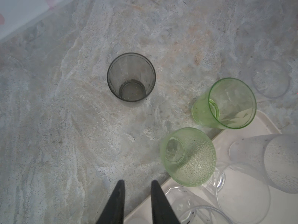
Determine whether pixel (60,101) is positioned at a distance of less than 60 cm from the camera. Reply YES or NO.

YES.

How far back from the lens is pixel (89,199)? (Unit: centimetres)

22 cm.

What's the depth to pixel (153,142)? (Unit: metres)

0.25 m.

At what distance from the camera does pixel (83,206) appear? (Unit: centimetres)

22 cm.

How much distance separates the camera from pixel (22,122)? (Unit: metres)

0.23 m.

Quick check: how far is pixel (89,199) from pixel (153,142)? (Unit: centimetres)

15 cm.

